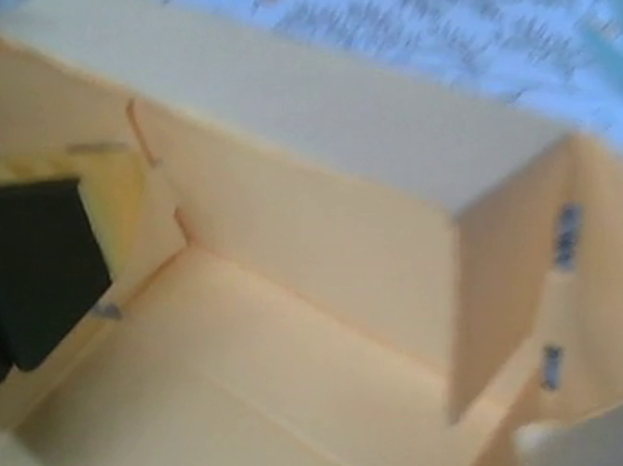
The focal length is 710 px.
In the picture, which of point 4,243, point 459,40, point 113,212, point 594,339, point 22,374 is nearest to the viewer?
point 594,339

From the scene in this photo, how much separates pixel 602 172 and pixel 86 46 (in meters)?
0.112

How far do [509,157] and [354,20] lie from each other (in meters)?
0.235

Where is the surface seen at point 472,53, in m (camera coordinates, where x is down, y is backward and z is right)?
(-0.075, -0.297, 0.067)

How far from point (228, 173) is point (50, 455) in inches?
4.16

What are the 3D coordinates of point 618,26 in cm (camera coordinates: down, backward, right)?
(-8.4, -28.6, 12.5)

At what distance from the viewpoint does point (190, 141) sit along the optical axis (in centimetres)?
21.6

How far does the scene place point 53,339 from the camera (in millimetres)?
206

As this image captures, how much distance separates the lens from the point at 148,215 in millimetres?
245

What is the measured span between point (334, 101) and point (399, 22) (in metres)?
0.207

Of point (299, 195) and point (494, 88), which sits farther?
point (494, 88)

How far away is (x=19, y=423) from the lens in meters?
0.235

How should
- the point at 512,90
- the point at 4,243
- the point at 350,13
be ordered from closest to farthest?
the point at 4,243, the point at 512,90, the point at 350,13

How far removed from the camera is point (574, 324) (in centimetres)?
15.0

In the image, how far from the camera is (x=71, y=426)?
23.0cm

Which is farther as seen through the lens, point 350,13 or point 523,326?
point 350,13

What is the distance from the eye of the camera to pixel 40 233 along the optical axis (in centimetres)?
19.2

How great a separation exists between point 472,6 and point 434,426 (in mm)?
198

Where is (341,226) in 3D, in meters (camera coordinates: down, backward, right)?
(-0.002, -0.194, 0.008)

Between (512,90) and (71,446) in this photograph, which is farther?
(512,90)

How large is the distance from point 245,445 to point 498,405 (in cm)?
7.5

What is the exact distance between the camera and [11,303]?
0.192 metres

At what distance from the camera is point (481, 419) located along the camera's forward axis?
0.197m
